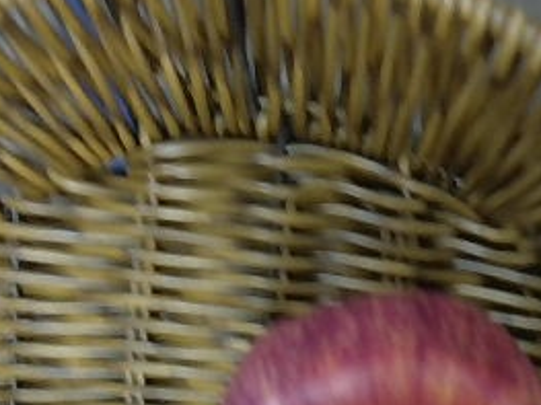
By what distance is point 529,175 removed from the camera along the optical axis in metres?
0.201

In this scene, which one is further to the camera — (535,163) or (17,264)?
(17,264)

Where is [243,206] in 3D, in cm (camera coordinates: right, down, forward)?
(-0.6, 0.1, 22.8)

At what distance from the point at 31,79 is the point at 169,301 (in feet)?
0.192

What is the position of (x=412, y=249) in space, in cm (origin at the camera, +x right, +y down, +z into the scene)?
(3.3, 1.1, 22.0)

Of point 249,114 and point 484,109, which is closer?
point 484,109

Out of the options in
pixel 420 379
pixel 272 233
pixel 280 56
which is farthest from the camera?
pixel 272 233

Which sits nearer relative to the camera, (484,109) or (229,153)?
(484,109)

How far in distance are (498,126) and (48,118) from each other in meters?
0.100

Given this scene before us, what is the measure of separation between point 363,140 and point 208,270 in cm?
4.9

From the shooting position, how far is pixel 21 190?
232 mm

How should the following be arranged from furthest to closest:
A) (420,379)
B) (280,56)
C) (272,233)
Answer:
(272,233)
(280,56)
(420,379)

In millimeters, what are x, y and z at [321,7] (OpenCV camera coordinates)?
(10, -38, 193)

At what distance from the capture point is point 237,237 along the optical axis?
0.753 ft

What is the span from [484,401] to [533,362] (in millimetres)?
43

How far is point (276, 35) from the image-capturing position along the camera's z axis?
0.661ft

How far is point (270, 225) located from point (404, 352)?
0.187 feet

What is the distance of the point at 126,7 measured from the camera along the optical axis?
206 mm

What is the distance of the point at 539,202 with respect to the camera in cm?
20.4

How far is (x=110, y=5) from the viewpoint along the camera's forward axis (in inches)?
8.34

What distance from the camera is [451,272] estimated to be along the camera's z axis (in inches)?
8.63

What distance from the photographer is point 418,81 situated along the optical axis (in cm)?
19.8

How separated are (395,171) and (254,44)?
42mm
